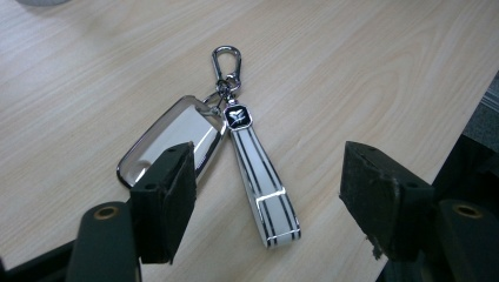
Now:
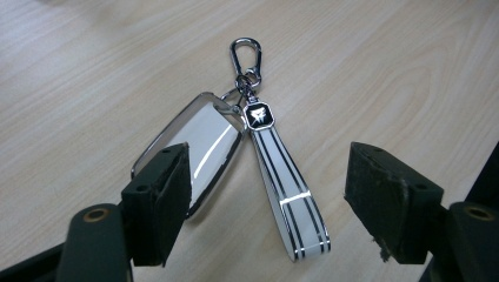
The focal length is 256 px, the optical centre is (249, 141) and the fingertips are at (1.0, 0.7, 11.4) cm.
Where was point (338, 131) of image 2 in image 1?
[312, 130]
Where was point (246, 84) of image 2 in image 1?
[225, 87]
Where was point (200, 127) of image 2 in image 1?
[182, 128]
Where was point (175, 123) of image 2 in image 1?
[159, 125]
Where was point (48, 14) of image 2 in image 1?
[40, 25]
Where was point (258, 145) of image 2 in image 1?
[236, 143]
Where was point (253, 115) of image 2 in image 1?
[232, 116]
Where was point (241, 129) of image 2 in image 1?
[221, 129]
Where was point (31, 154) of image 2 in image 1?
[21, 155]
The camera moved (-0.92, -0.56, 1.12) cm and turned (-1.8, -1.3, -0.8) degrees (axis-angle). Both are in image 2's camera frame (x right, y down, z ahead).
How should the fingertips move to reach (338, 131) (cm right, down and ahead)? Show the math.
Same point in image 1: (312, 130)
Lens distortion: small
Without the rotation = (312, 130) rotated by (1.8, 1.3, 0.8) degrees = (319, 123)
Shift in x = 319 − 338 = -19 px
Pixels from centre = 319 − 249 = 70 px
Depth = (focal length × move right − pixels from centre × move ahead) / shift = (256 × (-0.92) − 70 × 1.12) / (-19) = (-235.52 − 78.4) / (-19) = -313.92 / (-19) = 16.5 cm
Right of the camera = (x − centre x) × depth / focal length = (338 − 249) × 16.5 / 256 = 5.7 cm
Down from the camera = (y − centre y) × depth / focal length = (131 − 141) × 16.5 / 256 = -0.6 cm
From the fingertips = (right, down, depth) − fingertips = (5.7, -0.6, 16.5) − (1.0, 0.7, 11.4) = (4.7, -1.3, 5.1) cm
If I closed now, would that point be between the fingertips? no
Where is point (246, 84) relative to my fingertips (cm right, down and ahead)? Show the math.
Same point in image 1: (225, 87)
Lens distortion: small
Without the rotation = (225, 87) rotated by (1.8, 1.3, 0.8) degrees = (232, 78)
Shift in x = 232 − 246 = -14 px
Pixels from centre = 232 − 249 = -17 px
Depth = (focal length × move right − pixels from centre × move ahead) / shift = (256 × (-0.92) − (-17) × 1.12) / (-14) = (-235.52 − (-19.04)) / (-14) = -216.48 / (-14) = 15.5 cm
Right of the camera = (x − centre x) × depth / focal length = (246 − 249) × 15.5 / 256 = -0.2 cm
Down from the camera = (y − centre y) × depth / focal length = (84 − 141) × 15.5 / 256 = -3.5 cm
From the fingertips = (right, down, depth) − fingertips = (-0.2, -3.5, 15.5) − (1.0, 0.7, 11.4) = (-1.2, -4.2, 4.1) cm
If I closed now, would that point be between the fingertips? no
